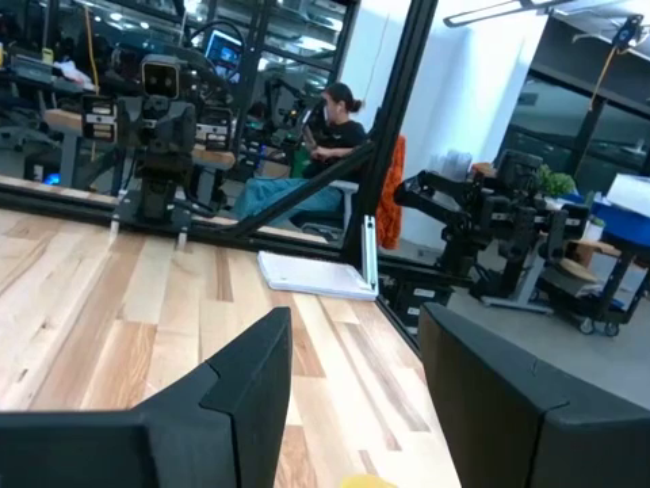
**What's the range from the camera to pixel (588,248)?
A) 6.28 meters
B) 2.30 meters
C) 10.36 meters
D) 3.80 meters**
D) 3.80 meters

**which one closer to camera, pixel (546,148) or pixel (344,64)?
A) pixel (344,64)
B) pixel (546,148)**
A) pixel (344,64)

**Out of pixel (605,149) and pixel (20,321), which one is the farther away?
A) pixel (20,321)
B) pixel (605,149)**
B) pixel (605,149)

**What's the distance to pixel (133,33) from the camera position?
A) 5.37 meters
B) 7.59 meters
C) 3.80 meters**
C) 3.80 meters

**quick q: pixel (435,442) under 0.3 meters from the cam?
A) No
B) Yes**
A) No

